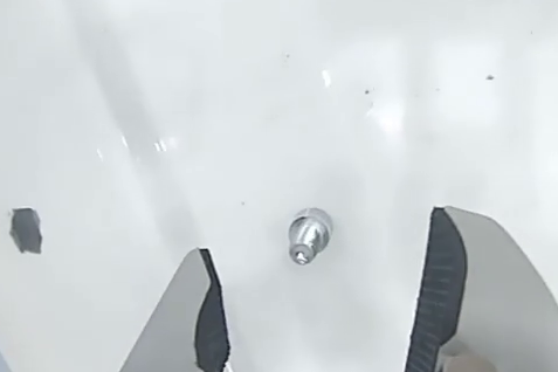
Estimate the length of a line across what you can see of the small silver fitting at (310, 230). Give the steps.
Actual span ≈ 1.9 cm
Opposite edges: (299, 265), (318, 208)
Span in the image = √((318 - 299)² + (265 - 208)²) = 60 px
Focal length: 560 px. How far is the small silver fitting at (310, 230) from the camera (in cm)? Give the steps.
Depth = focal length · actual span / span in the image = 560 · 1.9 / 60 = 17.7 cm
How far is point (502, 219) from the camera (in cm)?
16.8
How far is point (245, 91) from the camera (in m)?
0.163
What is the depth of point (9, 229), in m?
0.187
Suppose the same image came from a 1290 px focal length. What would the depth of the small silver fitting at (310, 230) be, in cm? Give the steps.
Depth = focal length · actual span / span in the image = 1290 · 1.9 / 60 = 40.9 cm
